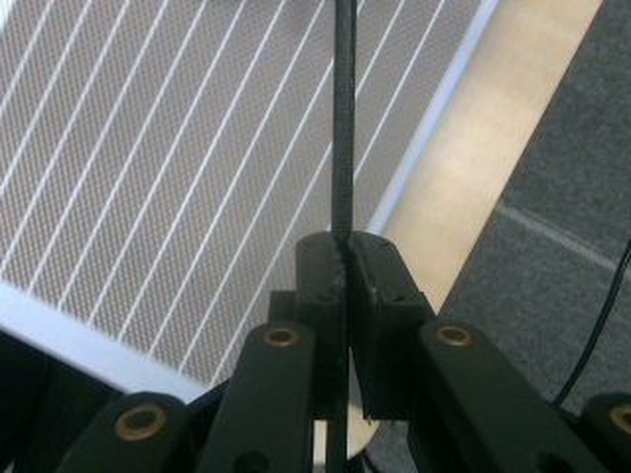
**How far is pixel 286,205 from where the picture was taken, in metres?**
about 0.159 metres

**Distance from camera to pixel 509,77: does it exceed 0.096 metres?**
yes

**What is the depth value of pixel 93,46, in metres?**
about 0.155 metres

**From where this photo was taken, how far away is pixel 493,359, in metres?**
about 0.065 metres

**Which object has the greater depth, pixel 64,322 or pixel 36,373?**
pixel 36,373

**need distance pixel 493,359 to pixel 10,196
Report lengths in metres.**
about 0.172 metres

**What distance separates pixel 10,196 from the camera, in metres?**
about 0.156 metres

